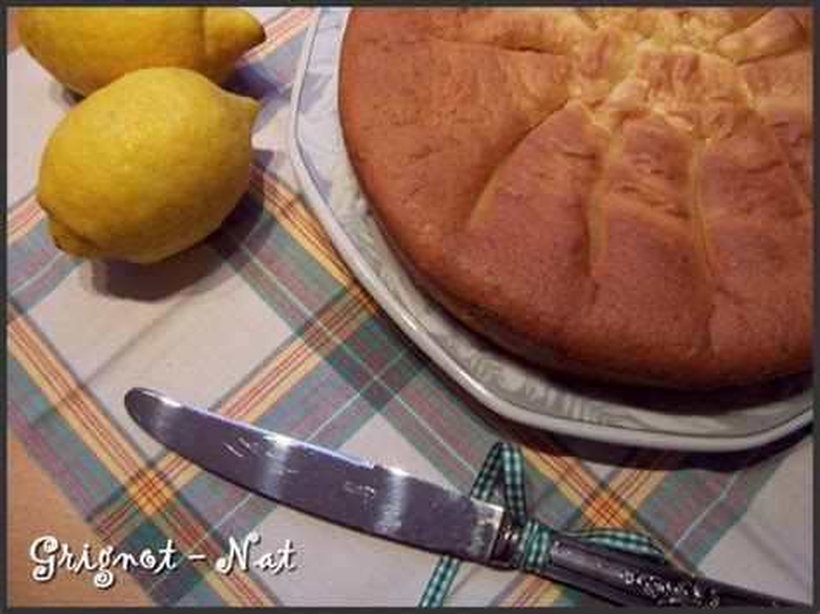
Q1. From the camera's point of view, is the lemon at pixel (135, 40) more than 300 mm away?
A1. yes

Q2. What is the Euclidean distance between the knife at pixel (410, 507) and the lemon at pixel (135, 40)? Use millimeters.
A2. 190 mm

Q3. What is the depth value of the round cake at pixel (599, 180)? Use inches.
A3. 15.3 in

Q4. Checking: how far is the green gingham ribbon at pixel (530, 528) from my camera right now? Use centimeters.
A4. 39.5 cm

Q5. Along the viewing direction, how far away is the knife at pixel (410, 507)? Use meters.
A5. 0.398 m

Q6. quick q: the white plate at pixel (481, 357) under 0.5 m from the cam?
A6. yes

